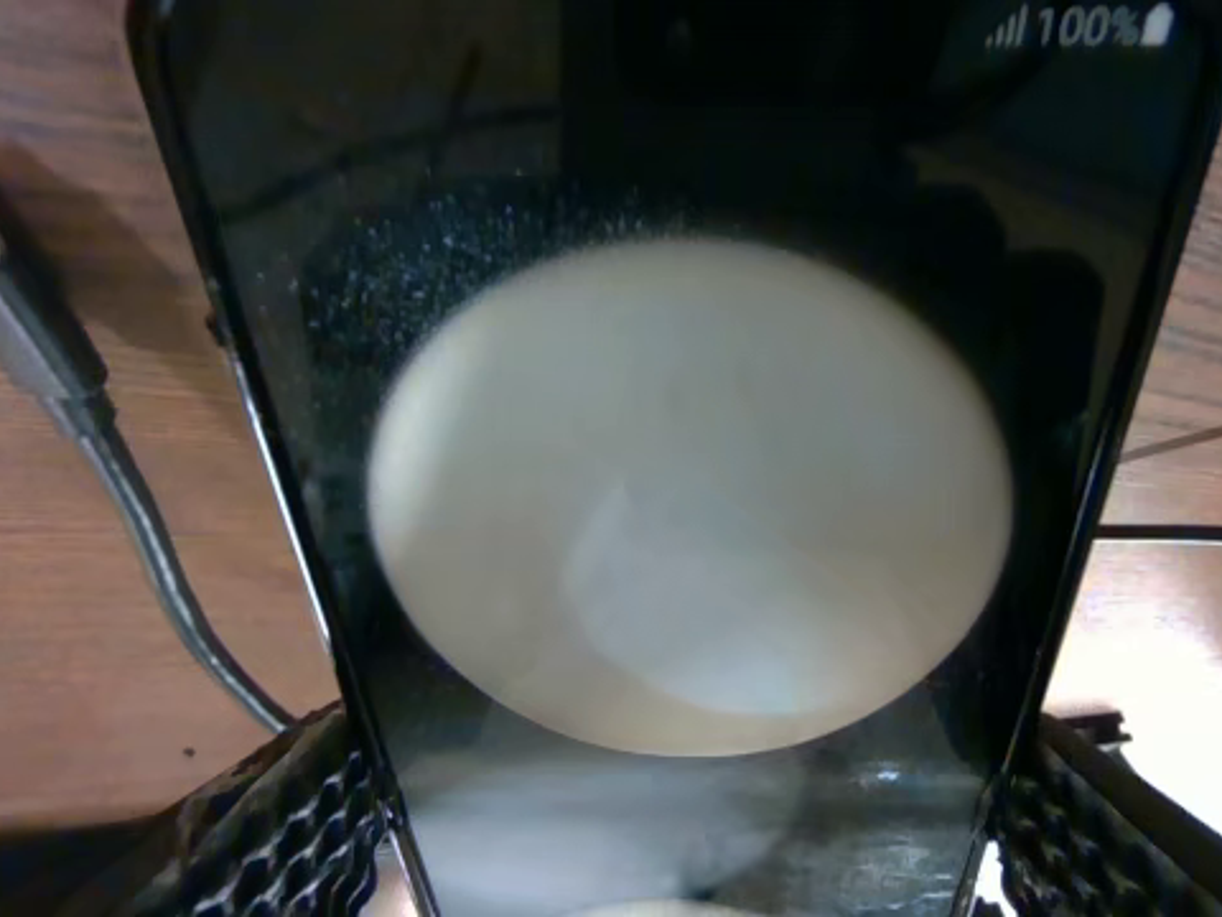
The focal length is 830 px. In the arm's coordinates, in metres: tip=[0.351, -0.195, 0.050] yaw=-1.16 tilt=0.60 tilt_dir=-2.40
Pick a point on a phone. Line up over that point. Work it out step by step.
Phone: at (955, 143)
Spot straight below the gripper: (699, 752)
Gap right in the picture ≈ 0.024 m
Gap up in the picture ≈ 0.060 m
Picture right, in the arm's axes = (cos(yaw), sin(yaw)) = (cos(-1.16), sin(-1.16)) = (0.399, -0.917)
Picture up, in the arm's axes = (-sin(yaw), cos(yaw)) = (0.917, 0.399)
Move = gap right × picture right + gap up × picture up = 0.024 × (0.399, -0.917) + 0.060 × (0.917, 0.399) = (0.065, 0.002) m
New position = tip + move = (0.351, -0.195) + (0.065, 0.002) = (0.416, -0.193) m
Distance to move = √(0.065² + 0.002²) = 0.065 m
Lined up before the move (within 0.02 m)? 0.065 ≥ 0.02, so no
